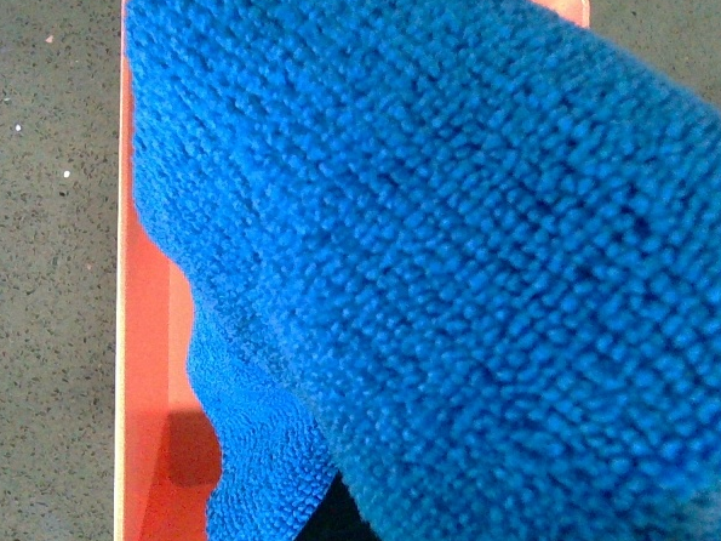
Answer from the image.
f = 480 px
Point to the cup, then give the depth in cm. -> I don't see the cup anywhere in the frame.
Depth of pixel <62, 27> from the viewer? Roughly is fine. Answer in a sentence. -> Its depth is about 29 cm.
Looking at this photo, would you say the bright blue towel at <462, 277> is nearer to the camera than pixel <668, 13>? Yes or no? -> yes
